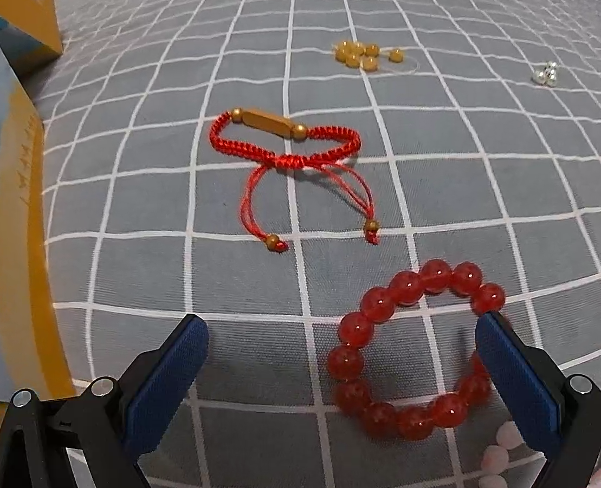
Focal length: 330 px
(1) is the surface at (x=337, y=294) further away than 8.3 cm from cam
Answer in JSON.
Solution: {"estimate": true}
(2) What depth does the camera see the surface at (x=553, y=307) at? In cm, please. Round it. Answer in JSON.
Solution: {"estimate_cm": 12}
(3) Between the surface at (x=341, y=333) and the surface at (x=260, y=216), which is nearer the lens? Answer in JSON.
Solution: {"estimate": "surface at (x=341, y=333)"}
